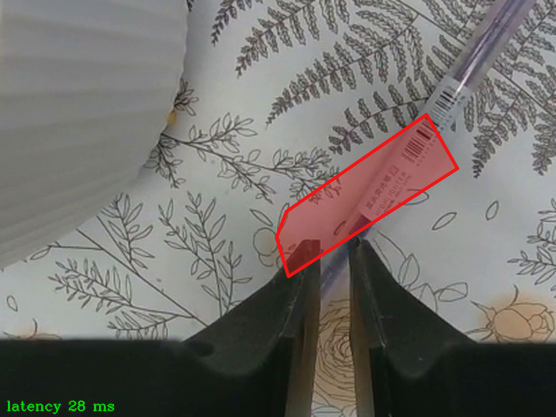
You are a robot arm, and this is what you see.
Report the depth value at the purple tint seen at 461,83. 14.4 cm
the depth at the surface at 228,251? 18.4 cm
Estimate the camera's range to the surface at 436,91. 14.9 cm
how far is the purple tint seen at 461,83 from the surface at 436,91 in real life 0.8 cm
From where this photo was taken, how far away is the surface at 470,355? 3.3 cm
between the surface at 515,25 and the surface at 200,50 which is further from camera the surface at 200,50
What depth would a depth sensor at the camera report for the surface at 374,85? 16.0 cm
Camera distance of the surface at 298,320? 9.2 cm
